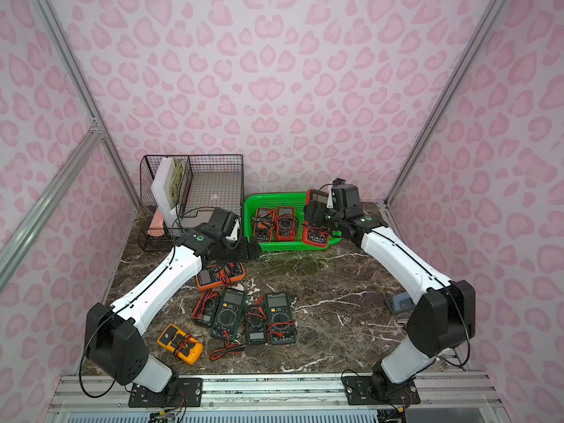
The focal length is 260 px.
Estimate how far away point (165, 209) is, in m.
0.994
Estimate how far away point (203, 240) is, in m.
0.569
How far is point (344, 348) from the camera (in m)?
0.829
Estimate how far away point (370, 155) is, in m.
1.079
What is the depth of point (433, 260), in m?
1.002
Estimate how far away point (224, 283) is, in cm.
93.5
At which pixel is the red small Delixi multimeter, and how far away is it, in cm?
(287, 222), 108.1 cm
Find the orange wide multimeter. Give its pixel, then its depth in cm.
(213, 276), 94.5 cm
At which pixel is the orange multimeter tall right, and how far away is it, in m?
(264, 220), 1.098 m
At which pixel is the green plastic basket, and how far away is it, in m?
(251, 201), 1.140 m
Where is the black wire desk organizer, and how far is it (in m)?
(177, 193), 1.000 m
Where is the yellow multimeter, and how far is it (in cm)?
(186, 348), 78.7 cm
